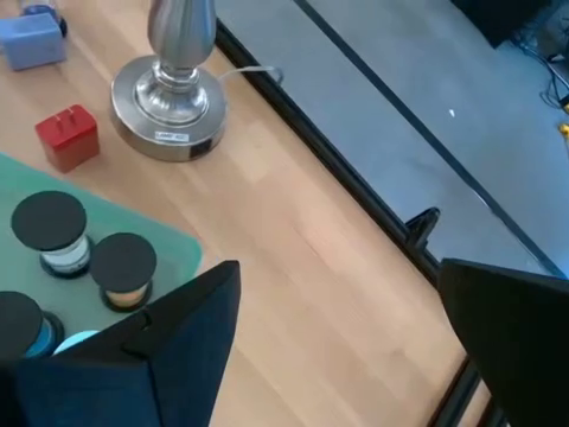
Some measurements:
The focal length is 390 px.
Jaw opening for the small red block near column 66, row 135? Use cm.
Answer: 5.3 centimetres
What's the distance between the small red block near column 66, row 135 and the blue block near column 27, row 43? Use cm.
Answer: 12.5 centimetres
